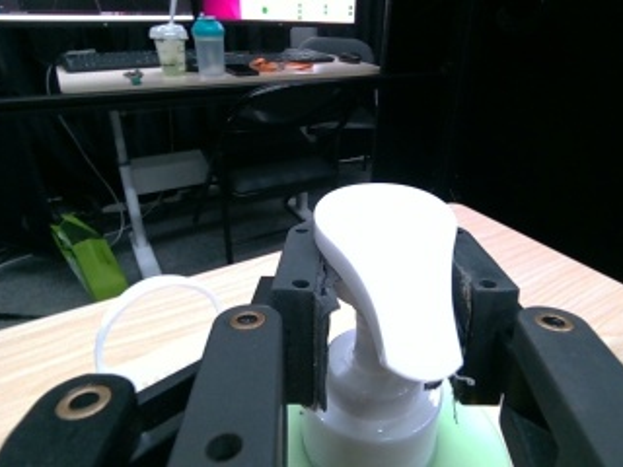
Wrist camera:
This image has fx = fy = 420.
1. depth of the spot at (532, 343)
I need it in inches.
Close to 2.5 inches.
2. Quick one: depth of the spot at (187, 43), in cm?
Roughly 153.1 centimeters from the viewpoint.
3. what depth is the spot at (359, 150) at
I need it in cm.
About 272.8 centimeters.
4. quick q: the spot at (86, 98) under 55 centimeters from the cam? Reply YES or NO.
NO
